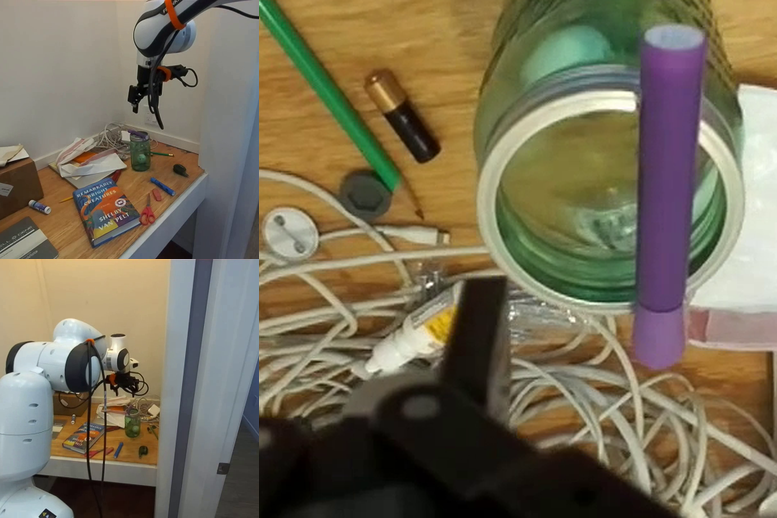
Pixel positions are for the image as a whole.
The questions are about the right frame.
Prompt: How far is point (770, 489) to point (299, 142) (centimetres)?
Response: 33.1

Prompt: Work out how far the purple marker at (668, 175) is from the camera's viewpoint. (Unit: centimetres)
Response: 26.1

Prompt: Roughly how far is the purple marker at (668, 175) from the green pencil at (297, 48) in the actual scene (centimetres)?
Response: 24.8

